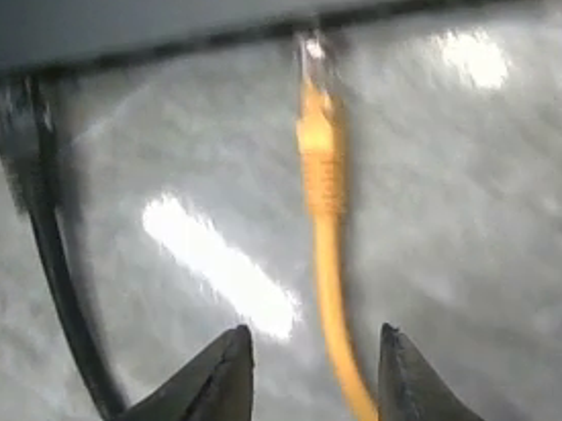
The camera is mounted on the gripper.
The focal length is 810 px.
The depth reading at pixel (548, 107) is 19 cm.
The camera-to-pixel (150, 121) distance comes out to 22 cm.
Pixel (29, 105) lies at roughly 21 cm from the camera.
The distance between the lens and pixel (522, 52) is 19 cm.
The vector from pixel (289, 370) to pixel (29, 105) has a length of 9 cm.
